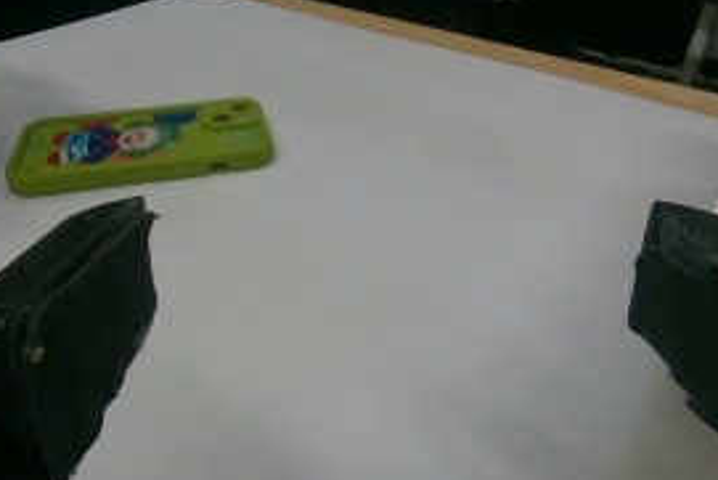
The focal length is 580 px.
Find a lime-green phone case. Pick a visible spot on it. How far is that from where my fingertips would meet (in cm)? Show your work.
Where the fingertips would meet: at (378, 231), depth: about 11.2 cm
Lime-green phone case: at (186, 139), depth: about 34.9 cm
Ahead = object depth - fingertip depth = 34.9 - 11.2 = 23.7 cm
Right of the fingertips: about -9.7 cm
Down from the fingertips: about -4.2 cm
Distance = sqrt(ahead^2 + right^2 + down^2) = sqrt(23.7^2 + (-9.7)^2 + (-4.2)^2) = 26.0 cm
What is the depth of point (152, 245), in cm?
28.3
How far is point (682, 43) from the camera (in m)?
1.62
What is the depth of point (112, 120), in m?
0.37
